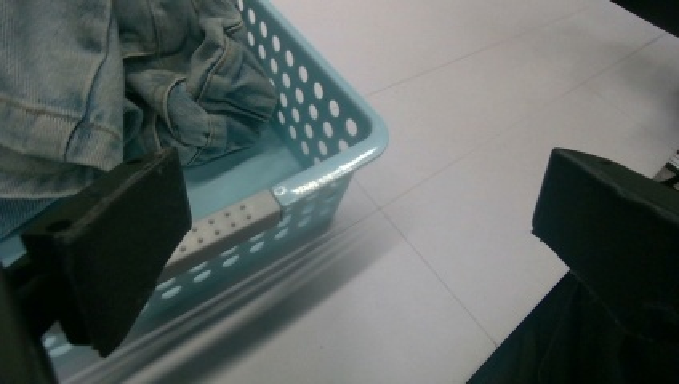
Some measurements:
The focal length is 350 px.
Comparing how far the spot at x=356, y=247 and the grey dotted grip strip at x=224, y=232 are from the camera, the nearer is the grey dotted grip strip at x=224, y=232.
The distance from the grey dotted grip strip at x=224, y=232 to the spot at x=356, y=247 is 11.1 cm.
Comparing how far the spot at x=346, y=240 and the spot at x=215, y=360 are from the camera, the nearer is the spot at x=215, y=360.
The spot at x=274, y=346 is more remote from the camera than the spot at x=24, y=140 by 3.9 cm.
Looking through the camera, the spot at x=404, y=328 is about 19.4 cm away.
The distance of the spot at x=348, y=304 from the spot at x=24, y=140 is about 16.6 cm.
The estimated distance from the spot at x=215, y=360 to the spot at x=404, y=328 is 10.0 cm.
